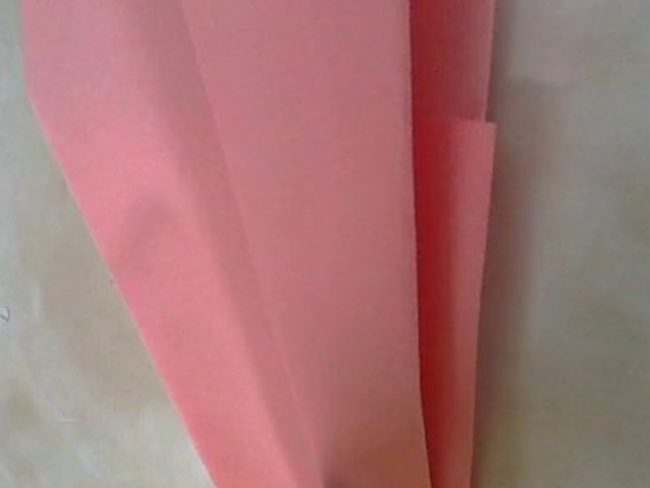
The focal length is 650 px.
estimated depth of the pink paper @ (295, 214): 8 centimeters.
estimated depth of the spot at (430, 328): 7 centimeters.
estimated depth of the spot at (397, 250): 8 centimeters.
